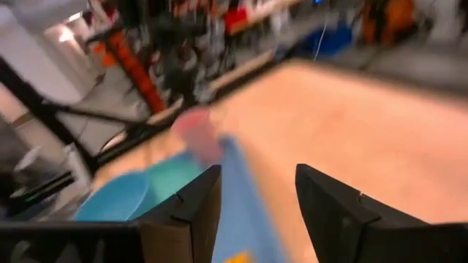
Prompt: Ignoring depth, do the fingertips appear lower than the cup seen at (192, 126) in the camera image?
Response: yes

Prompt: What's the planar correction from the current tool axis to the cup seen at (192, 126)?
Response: left 9.4 centimetres, down 9.7 centimetres

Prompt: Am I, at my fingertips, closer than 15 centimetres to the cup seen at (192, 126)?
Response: no

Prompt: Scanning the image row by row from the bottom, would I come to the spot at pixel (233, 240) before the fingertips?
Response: yes

